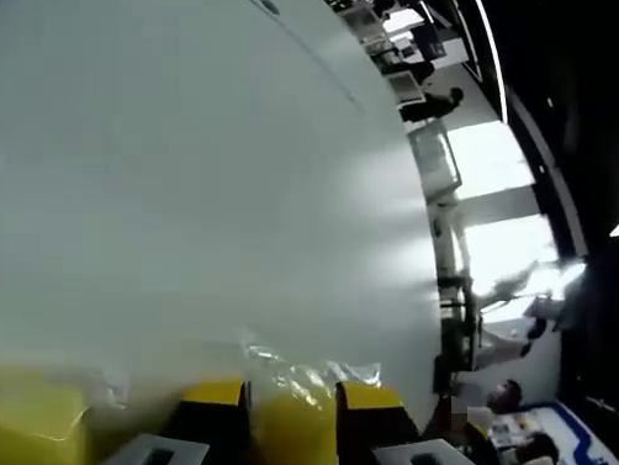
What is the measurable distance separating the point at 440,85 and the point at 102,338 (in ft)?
22.453

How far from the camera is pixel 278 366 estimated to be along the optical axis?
5.33 inches

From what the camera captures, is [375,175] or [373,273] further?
[375,175]

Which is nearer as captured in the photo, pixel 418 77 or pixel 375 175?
pixel 375 175

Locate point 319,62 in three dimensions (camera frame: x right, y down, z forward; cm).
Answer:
(1.9, -25.0, 32.3)

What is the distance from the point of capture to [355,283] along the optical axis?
237 millimetres

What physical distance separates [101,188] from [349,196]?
0.746 feet

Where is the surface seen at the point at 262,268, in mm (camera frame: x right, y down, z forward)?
(-27, 20, 145)

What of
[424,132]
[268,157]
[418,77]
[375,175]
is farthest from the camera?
[418,77]

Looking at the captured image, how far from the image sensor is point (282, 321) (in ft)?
0.487

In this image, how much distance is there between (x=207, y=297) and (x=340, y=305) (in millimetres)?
123

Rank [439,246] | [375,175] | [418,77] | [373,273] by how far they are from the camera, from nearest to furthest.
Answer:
[373,273]
[375,175]
[439,246]
[418,77]

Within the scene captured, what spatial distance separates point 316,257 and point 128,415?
0.157 m

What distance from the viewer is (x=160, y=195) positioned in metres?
0.104

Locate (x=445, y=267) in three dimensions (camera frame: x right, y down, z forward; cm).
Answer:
(104.8, 24.0, 179.8)

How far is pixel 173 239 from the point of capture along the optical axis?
10.5 cm

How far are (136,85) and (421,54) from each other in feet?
12.515

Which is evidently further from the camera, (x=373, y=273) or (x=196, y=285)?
(x=373, y=273)

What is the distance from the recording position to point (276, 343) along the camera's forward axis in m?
0.140

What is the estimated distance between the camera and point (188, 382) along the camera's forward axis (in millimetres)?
90

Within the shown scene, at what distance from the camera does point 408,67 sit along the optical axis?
238.1 centimetres

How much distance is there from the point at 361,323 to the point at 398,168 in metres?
0.402

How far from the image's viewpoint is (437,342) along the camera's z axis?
1.821 ft
